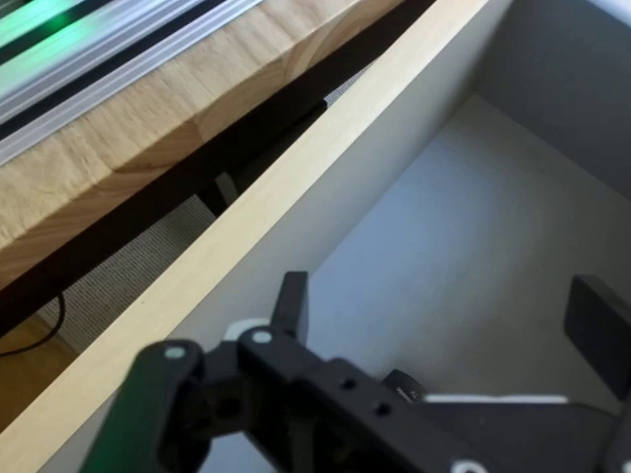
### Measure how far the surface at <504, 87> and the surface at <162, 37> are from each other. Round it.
~33 centimeters

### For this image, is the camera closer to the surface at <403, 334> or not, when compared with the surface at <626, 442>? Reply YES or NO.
NO

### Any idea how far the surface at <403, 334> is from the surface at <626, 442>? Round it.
Just about 35 centimeters.

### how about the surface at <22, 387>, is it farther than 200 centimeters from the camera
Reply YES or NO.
NO

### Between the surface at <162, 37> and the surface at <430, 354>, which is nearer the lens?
That's the surface at <162, 37>.

